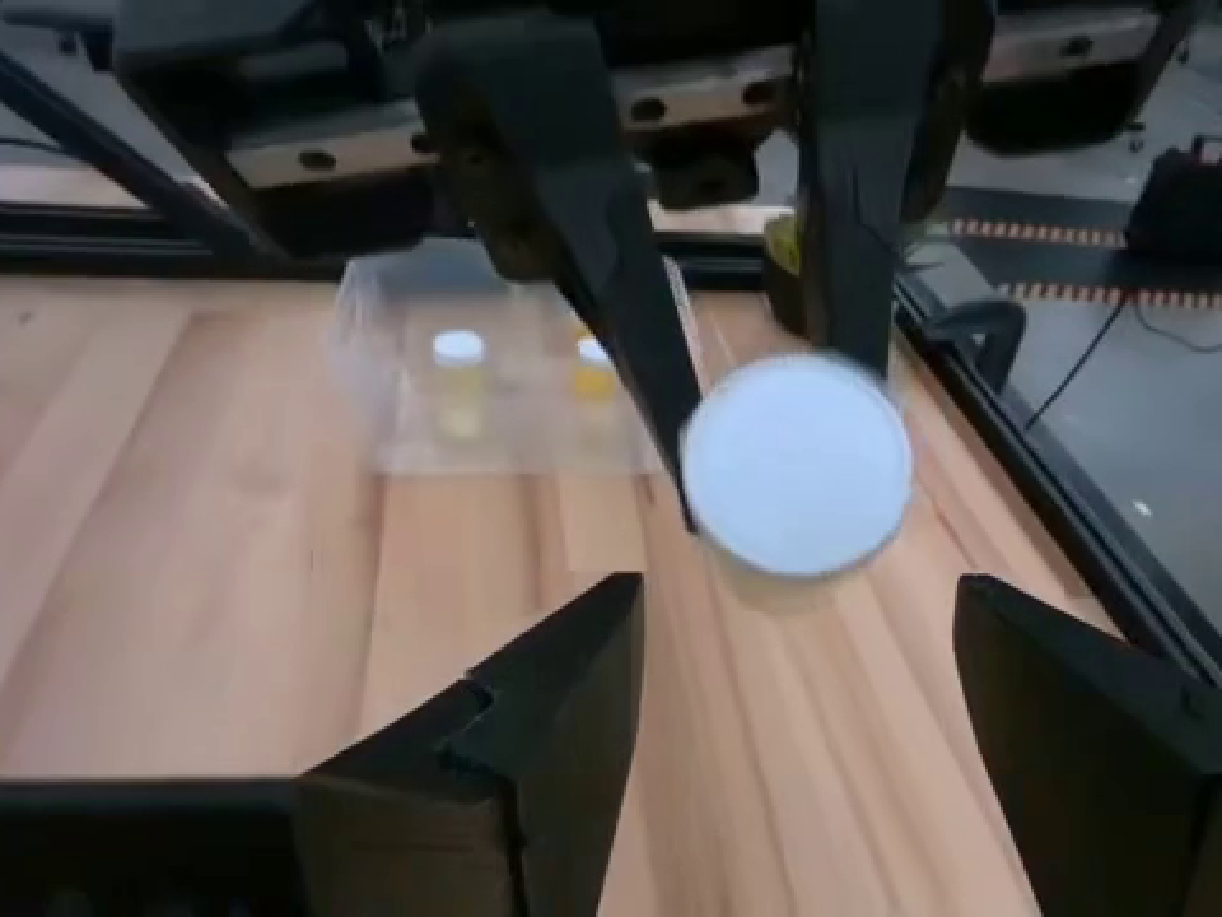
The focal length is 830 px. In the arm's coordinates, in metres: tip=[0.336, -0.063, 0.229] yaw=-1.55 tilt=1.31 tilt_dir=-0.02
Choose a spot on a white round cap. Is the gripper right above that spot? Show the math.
White round cap: at (798, 454)
Going straight down, the gripper lands at: (814, 605)
Offset right in the image ≈ -0.006 m
Offset up in the image ≈ 0.004 m
Image right, in the arm's axes = (cos(yaw), sin(yaw)) = (cos(-1.55), sin(-1.55)) = (0.021, -1.000)
Image up, in the arm's axes = (-sin(yaw), cos(yaw)) = (1.000, 0.021)
Move = offset right * image right + offset up * image up = -0.006 * (0.021, -1.000) + 0.004 * (1.000, 0.021) = (0.004, 0.006) m
Goal = tip + move = (0.336, -0.063) + (0.004, 0.006) = (0.340, -0.057) m
Length of the move = sqrt(0.004^2 + 0.006^2) = 0.007 m
Lined up (within 0.02 m)? 0.007 < 0.02, so yes
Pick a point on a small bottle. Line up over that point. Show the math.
Small bottle: at (459, 385)
Going straight down, the gripper lands at: (814, 605)
Offset right in the image ≈ -0.137 m
Offset up in the image ≈ 0.305 m
Image right, in the arm's axes = (cos(yaw), sin(yaw)) = (cos(-1.55), sin(-1.55)) = (0.021, -1.000)
Image up, in the arm's axes = (-sin(yaw), cos(yaw)) = (1.000, 0.021)
Move = offset right * image right + offset up * image up = -0.137 * (0.021, -1.000) + 0.305 * (1.000, 0.021) = (0.302, 0.143) m
Goal = tip + move = (0.336, -0.063) + (0.302, 0.143) = (0.638, 0.080) m
Length of the move = sqrt(0.302^2 + 0.143^2) = 0.334 m
Lined up to begin with (within 0.02 m)? 0.334 >= 0.02, so no
